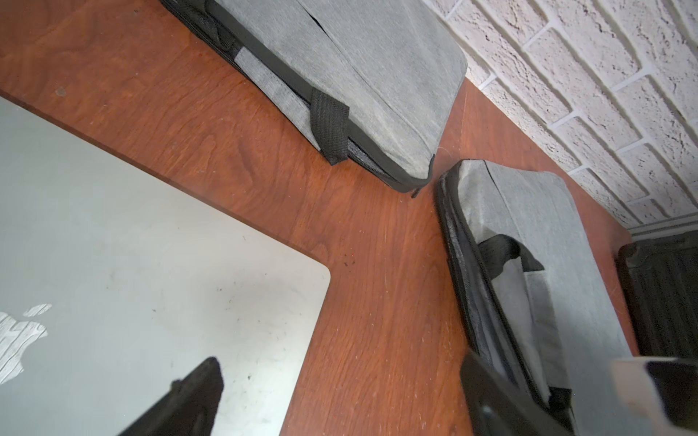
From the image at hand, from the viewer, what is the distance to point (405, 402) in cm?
21.7

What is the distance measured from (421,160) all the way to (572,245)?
28.3cm

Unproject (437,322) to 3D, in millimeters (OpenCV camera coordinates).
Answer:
(97, 99, 257)

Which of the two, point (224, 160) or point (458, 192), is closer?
point (224, 160)

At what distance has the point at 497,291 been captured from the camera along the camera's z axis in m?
0.273

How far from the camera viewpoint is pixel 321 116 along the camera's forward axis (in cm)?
22.2

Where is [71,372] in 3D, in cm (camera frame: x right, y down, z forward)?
(-14.6, 7.6, 13.0)

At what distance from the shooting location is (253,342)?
0.170 meters

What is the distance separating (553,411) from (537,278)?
129mm

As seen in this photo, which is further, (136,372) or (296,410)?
(296,410)

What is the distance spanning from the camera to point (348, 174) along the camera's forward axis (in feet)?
0.843

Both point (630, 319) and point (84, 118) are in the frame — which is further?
point (630, 319)

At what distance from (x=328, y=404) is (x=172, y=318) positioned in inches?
4.98

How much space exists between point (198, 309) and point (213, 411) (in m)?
0.091

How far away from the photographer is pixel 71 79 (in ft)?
0.562

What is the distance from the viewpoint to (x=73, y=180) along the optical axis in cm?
15.2

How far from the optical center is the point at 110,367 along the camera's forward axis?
13.7 cm

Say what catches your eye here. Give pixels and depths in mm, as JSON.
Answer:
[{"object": "silver laptop", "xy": [131, 264], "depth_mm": 152}, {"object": "grey zippered laptop bag", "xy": [548, 226], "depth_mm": 342}]
